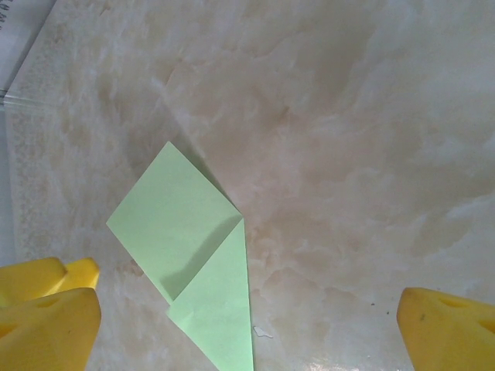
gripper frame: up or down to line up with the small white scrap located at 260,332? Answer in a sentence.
To aim directly at the small white scrap located at 260,332, the end effector must shift, in its own frame, down.
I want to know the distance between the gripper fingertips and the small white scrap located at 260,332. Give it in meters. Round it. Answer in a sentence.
Measured from the fingertips, the small white scrap located at 260,332 is 0.14 meters away.
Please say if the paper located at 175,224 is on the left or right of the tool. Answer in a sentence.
In the photo, the paper located at 175,224 is found to the left of the gripper.
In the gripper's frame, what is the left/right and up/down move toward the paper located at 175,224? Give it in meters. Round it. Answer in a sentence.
Aligning the claw with the paper located at 175,224 in the gripper frame takes 0.06 meters to the left and 0.07 meters down.
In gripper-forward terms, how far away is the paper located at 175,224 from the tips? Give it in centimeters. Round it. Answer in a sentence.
The forward offset of the paper located at 175,224 from the gripper's fingertips along the gripper's axis is 16 centimeters.
